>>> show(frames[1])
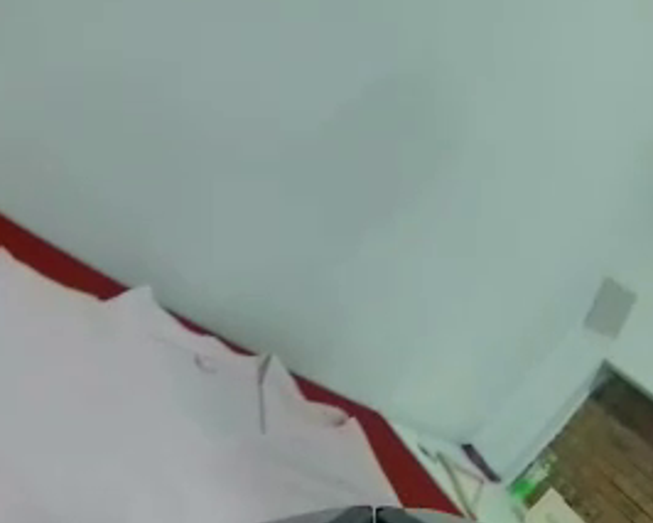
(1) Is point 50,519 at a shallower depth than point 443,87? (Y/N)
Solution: Y
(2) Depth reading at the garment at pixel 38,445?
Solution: 15.6 cm
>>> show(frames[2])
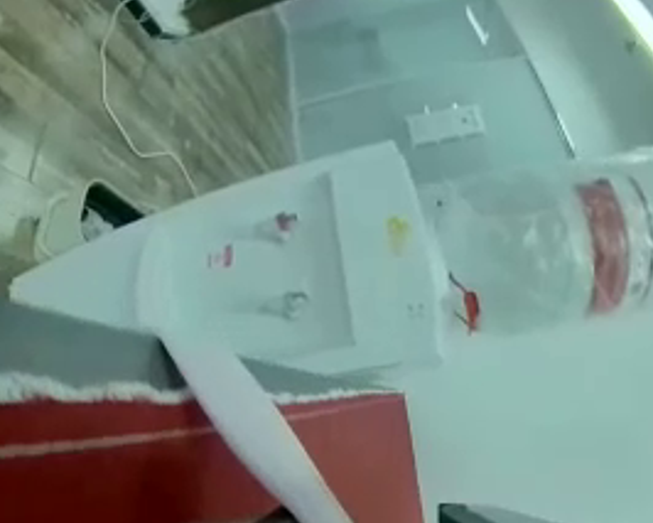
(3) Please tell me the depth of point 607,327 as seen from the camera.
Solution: 58.5 cm
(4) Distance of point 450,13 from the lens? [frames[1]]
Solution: 47.1 cm
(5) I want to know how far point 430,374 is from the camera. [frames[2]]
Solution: 64.9 cm
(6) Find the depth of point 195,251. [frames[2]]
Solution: 55.3 cm
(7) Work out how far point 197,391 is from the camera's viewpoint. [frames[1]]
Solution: 34.4 cm
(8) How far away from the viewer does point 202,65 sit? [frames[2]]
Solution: 189.7 cm
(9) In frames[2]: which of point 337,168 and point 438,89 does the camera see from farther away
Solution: point 438,89
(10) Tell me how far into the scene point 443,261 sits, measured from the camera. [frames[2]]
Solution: 47.9 cm
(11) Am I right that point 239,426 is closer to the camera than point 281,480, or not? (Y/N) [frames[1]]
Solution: N
